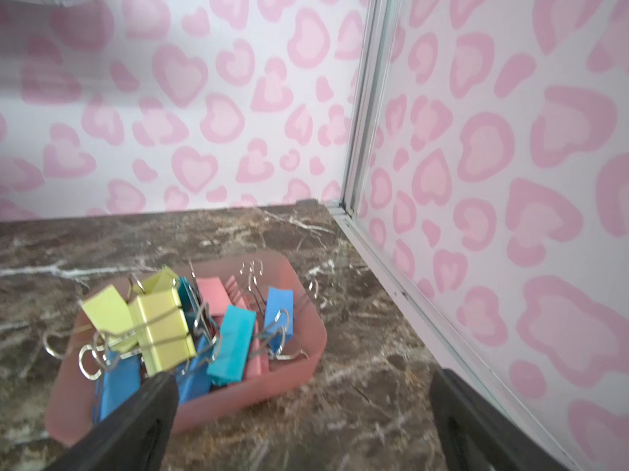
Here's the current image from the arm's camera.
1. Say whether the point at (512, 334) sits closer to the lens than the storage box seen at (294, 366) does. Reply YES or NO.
NO
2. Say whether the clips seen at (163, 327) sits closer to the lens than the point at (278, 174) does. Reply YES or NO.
YES
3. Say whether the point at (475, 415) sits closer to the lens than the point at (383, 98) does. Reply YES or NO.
YES
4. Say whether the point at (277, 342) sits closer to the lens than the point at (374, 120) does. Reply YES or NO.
YES
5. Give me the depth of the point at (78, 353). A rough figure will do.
Depth: 18 cm.
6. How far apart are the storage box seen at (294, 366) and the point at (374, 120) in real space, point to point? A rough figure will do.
Close to 42 cm.
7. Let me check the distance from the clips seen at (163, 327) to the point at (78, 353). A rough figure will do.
Roughly 6 cm.
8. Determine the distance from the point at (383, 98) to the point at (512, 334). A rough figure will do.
Estimated: 37 cm.
